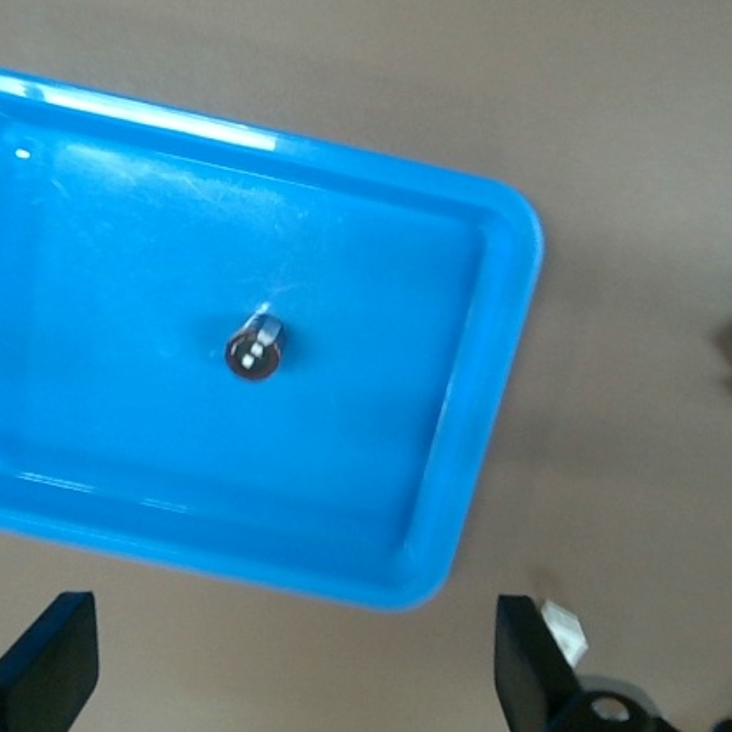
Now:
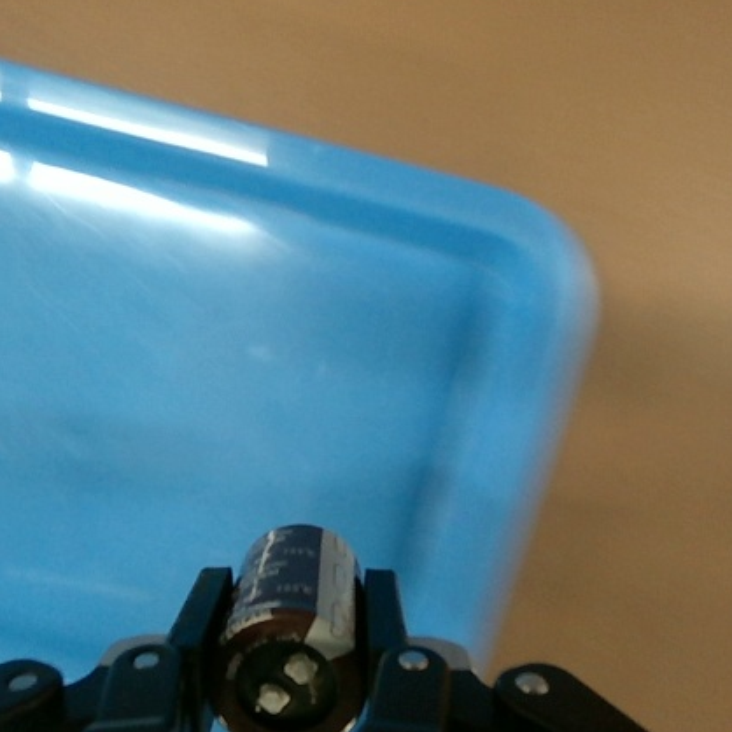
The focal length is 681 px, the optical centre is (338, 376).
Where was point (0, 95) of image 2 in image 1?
[172, 128]
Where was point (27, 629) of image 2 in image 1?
[180, 475]
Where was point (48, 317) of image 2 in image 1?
[193, 267]
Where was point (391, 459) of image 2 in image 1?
[419, 353]
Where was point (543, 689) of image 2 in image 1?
on the gripper
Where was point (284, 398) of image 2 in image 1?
[348, 315]
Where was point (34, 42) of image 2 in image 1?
[181, 87]
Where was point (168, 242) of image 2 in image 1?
[271, 215]
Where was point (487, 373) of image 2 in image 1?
[481, 295]
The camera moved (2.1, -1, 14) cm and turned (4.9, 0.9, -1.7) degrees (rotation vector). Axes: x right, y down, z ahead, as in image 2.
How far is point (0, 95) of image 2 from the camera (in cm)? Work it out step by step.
Same point in image 1: (172, 128)
Lens distortion: small
Without the rotation = (172, 128) rotated by (-4.9, -0.9, 1.7) degrees = (172, 187)
Disparity in x = 172 − 0 = 172 px
Pixels from centre = 172 − 338 = -166 px
Depth = (focal length × move right − pixels from centre × move ahead) ÷ disparity = (681 × 2.1 − (-166) × 14) ÷ 172 = (1430.1 − (-2324)) ÷ 172 = 3754.1 ÷ 172 = 21.8 cm
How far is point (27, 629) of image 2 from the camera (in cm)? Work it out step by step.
Same point in image 1: (180, 475)
Lens distortion: small
Without the rotation = (180, 475) rotated by (-4.9, -0.9, 1.7) degrees = (162, 531)
Disparity in x = 162 − 27 = 135 px
Pixels from centre = 162 − 338 = -176 px
Depth = (focal length × move right − pixels from centre × move ahead) ÷ disparity = (681 × 2.1 − (-176) × 14) ÷ 135 = (1430.1 − (-2464)) ÷ 135 = 3894.1 ÷ 135 = 28.8 cm
